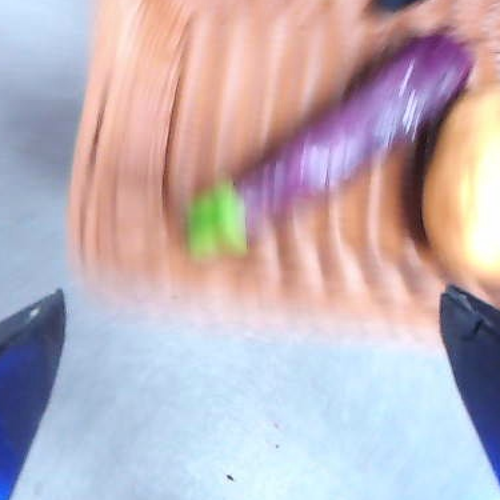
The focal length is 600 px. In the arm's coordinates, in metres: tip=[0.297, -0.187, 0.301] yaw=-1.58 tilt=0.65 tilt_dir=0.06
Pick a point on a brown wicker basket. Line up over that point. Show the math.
Brown wicker basket: at (222, 79)
Going straight down, the gripper lands at: (277, 348)
Gap right in the image ≈ -0.028 m
Gap up in the image ≈ 0.147 m
Image right, in the arm's axes = (cos(yaw), sin(yaw)) = (cos(-1.58), sin(-1.58)) = (-0.009, -1.000)
Image up, in the arm's axes = (-sin(yaw), cos(yaw)) = (1.000, -0.009)
Move = gap right × image right + gap up × image up = -0.028 × (-0.009, -1.000) + 0.147 × (1.000, -0.009) = (0.147, 0.027) m
New position = tip + move = (0.297, -0.187) + (0.147, 0.027) = (0.444, -0.160) m
Distance to move = √(0.147² + 0.027²) = 0.149 m
Lined up before moving (within 0.02 m)? 0.149 ≥ 0.02, so no
